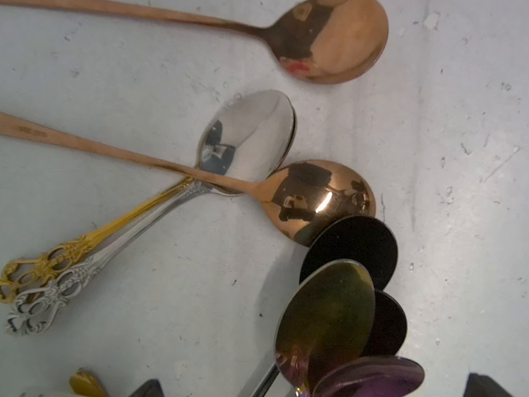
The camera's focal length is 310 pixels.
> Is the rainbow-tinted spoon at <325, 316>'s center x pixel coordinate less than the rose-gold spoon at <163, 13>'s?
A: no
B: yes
A
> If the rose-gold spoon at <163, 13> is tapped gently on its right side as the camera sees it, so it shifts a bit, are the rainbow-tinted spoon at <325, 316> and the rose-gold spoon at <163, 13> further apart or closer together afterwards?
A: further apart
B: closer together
A
